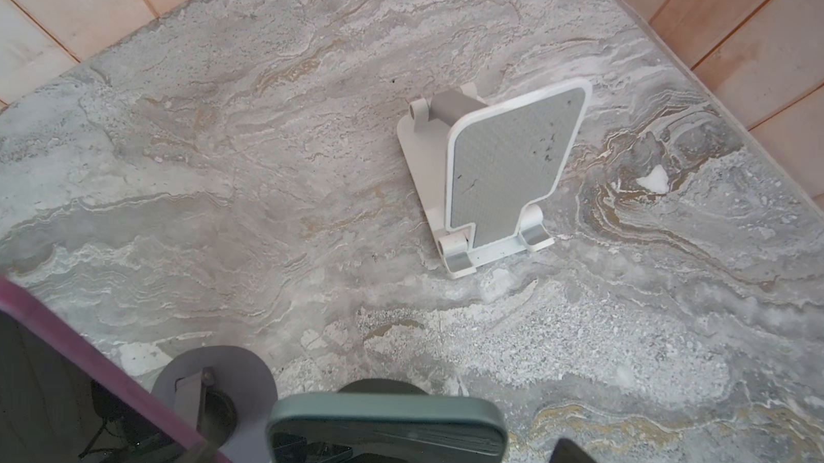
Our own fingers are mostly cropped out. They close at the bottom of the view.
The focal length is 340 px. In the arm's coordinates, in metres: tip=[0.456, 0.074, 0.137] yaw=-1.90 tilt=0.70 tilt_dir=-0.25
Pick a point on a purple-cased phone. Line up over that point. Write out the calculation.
Purple-cased phone: pixel (19, 413)
Spot straight below the gripper: (378, 455)
Error right in the picture ≈ -0.096 m
Error up in the picture ≈ 0.013 m
Picture right, in the arm's axes = (cos(yaw), sin(yaw)) = (cos(-1.90), sin(-1.90)) = (-0.323, -0.946)
Picture up, in the arm's axes = (-sin(yaw), cos(yaw)) = (0.946, -0.323)
Move = error right * picture right + error up * picture up = -0.096 * (-0.323, -0.946) + 0.013 * (0.946, -0.323) = (0.043, 0.087) m
Goal = tip + move = (0.456, 0.074) + (0.043, 0.087) = (0.499, 0.161) m
Length of the move = sqrt(0.043^2 + 0.087^2) = 0.097 m
Already lined up (within 0.02 m)? 0.097 >= 0.02, so no
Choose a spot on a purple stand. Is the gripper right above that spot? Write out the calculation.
Purple stand: pixel (232, 388)
Spot straight below the gripper: (378, 455)
Error right in the picture ≈ -0.099 m
Error up in the picture ≈ 0.006 m
Picture right, in the arm's axes = (cos(yaw), sin(yaw)) = (cos(-1.90), sin(-1.90)) = (-0.323, -0.946)
Picture up, in the arm's axes = (-sin(yaw), cos(yaw)) = (0.946, -0.323)
Move = error right * picture right + error up * picture up = -0.099 * (-0.323, -0.946) + 0.006 * (0.946, -0.323) = (0.038, 0.092) m
Goal = tip + move = (0.456, 0.074) + (0.038, 0.092) = (0.494, 0.166) m
Length of the move = sqrt(0.038^2 + 0.092^2) = 0.100 m
Lined up (within 0.02 m)? 0.100 >= 0.02, so no
